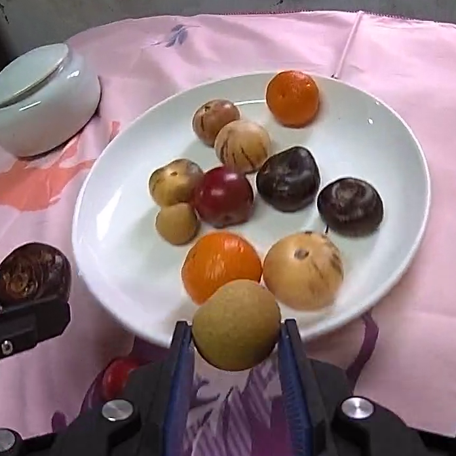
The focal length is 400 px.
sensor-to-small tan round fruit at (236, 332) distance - 4.3 in
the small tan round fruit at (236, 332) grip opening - 1.1 in
